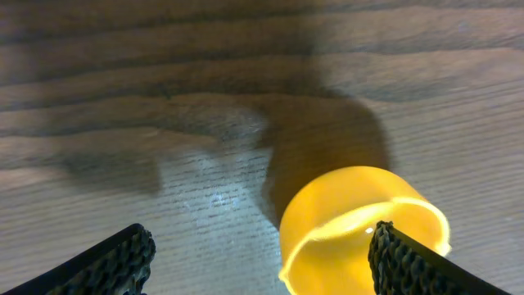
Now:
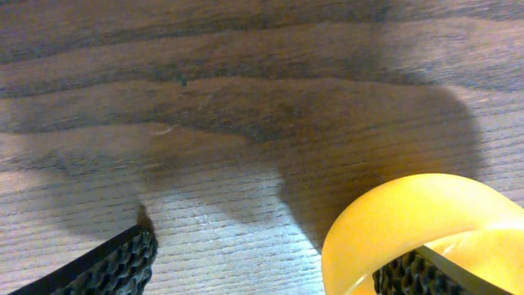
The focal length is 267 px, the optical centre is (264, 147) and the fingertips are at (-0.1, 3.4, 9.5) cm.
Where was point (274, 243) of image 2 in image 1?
[240, 222]
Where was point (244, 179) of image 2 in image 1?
[215, 169]
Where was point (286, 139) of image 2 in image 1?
[246, 138]
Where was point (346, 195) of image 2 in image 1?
[295, 180]
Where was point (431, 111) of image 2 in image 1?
[349, 116]
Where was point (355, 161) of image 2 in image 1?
[299, 154]
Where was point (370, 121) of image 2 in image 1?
[307, 124]
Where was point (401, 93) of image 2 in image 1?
[327, 103]
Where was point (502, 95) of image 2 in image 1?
[396, 104]
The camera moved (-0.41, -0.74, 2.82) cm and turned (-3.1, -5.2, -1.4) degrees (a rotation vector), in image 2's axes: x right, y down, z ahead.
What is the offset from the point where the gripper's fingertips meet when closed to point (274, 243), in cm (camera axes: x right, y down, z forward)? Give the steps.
Match in image 1: (240, 222)
Lens distortion: small
Corrected for the turn = (240, 222) rotated by (3.1, 5.2, 1.4) degrees = (263, 206)
Shift in y = 206 − 243 = -37 px
Pixels from centre = 206 − 147 = 59 px
Depth = (focal length × move down − pixels from centre × move ahead) / shift = (267 × (-0.74) − 59 × 2.82) / (-37) = (-197.58 − 166.38) / (-37) = -363.96 / (-37) = 9.8 cm
Right of the camera = (x − centre x) × depth / focal length = (274 − 264) × 9.8 / 267 = 0.4 cm
Down from the camera = (y − centre y) × depth / focal length = (243 − 147) × 9.8 / 267 = 3.5 cm
Offset = (right, down, depth) − fingertips = (0.4, 3.5, 9.8) − (-0.1, 3.4, 9.5) = (0.5, 0.1, 0.3) cm
Is that point where the fingertips would close? yes
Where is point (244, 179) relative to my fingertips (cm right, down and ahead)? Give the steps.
Match in image 1: (215, 169)
Lens distortion: small
Corrected for the turn = (215, 169) rotated by (3.1, 5.2, 1.4) degrees = (239, 153)
Shift in y = 153 − 179 = -26 px
Pixels from centre = 153 − 147 = 6 px
Depth = (focal length × move down − pixels from centre × move ahead) / shift = (267 × (-0.74) − 6 × 2.82) / (-26) = (-197.58 − 16.92) / (-26) = -214.5 / (-26) = 8.2 cm
Right of the camera = (x − centre x) × depth / focal length = (244 − 264) × 8.2 / 267 = -0.6 cm
Down from the camera = (y − centre y) × depth / focal length = (179 − 147) × 8.2 / 267 = 1.0 cm
Offset = (right, down, depth) − fingertips = (-0.6, 1.0, 8.2) − (-0.1, 3.4, 9.5) = (-0.5, -2.4, -1.3) cm
Is that point where the fingertips would close? no
